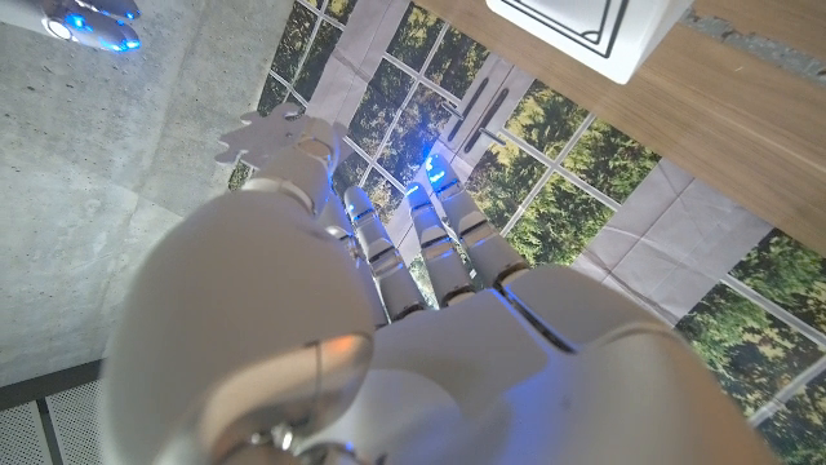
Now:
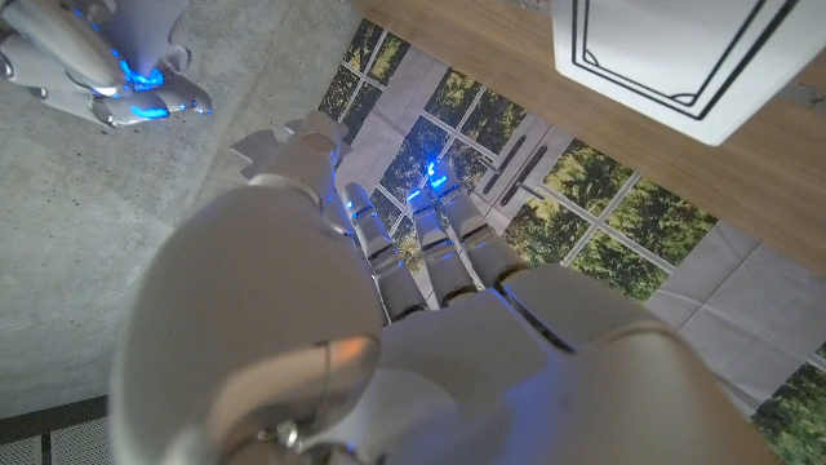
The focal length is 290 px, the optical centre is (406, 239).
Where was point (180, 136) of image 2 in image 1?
[121, 90]
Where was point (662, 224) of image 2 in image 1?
[612, 164]
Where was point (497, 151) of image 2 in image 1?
[461, 96]
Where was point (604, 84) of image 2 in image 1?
[529, 22]
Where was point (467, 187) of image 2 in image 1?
[432, 135]
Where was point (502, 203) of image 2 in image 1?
[466, 150]
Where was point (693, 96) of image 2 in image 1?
[597, 33]
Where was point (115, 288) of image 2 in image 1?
[82, 257]
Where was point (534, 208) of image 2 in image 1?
[496, 154]
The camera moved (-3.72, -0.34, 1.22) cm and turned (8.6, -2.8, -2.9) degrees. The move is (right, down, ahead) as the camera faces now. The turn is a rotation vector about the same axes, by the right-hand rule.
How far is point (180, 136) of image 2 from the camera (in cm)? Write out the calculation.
Same point in image 1: (121, 90)
Lens distortion: small, but non-square pixels can throw off triangulation
Estimated depth: about 75.2 cm
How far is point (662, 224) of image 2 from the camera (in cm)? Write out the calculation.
Same point in image 1: (612, 164)
Lens distortion: small
Corrected for the turn = (612, 164) rotated by (-8.6, 2.8, 2.9) degrees = (631, 218)
Parallax in x = 631 - 662 = -31 px
Pixels from centre = 631 - 406 = 225 px
Depth = (focal length * move right - pixels from centre * move ahead) / parallax = (290 * (-3.72) - 225 * 1.22) / (-31) = (-1078.8 - 274.5) / (-31) = -1353.3 / (-31) = 43.7 cm
